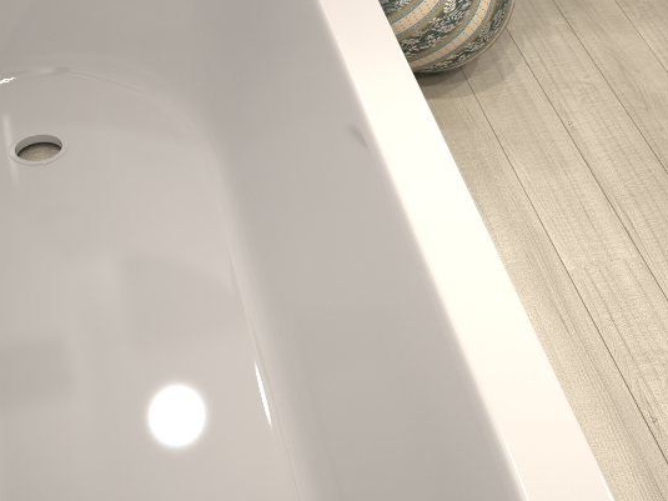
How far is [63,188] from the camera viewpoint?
2.14m

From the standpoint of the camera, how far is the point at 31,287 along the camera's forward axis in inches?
77.8

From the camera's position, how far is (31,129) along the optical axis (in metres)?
2.25

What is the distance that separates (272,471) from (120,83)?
0.98 metres

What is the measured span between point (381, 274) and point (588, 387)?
2.38 ft

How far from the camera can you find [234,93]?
2092 millimetres

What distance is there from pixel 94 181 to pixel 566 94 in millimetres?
1037

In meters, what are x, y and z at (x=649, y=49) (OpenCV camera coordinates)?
(0.76, -0.48, 2.57)

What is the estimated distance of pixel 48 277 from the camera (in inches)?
78.5

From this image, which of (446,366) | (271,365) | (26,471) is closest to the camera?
(446,366)

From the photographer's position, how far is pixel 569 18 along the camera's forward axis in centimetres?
264

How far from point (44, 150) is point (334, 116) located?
98 cm

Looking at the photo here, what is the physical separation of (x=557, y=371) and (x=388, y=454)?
65 cm

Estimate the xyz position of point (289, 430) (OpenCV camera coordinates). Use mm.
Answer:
(-67, 278, 1778)

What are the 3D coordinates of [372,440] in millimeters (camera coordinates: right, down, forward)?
(50, 238, 1426)

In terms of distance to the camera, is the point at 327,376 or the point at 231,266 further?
the point at 231,266

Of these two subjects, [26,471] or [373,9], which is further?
[26,471]

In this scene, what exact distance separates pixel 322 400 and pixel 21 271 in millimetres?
656

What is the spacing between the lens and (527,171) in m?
2.27

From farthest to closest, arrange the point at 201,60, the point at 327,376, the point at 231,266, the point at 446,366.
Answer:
the point at 201,60 > the point at 231,266 > the point at 327,376 > the point at 446,366

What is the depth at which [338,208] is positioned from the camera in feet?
4.86

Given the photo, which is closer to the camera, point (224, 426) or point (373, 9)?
point (373, 9)

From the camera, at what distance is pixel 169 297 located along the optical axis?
1967 mm
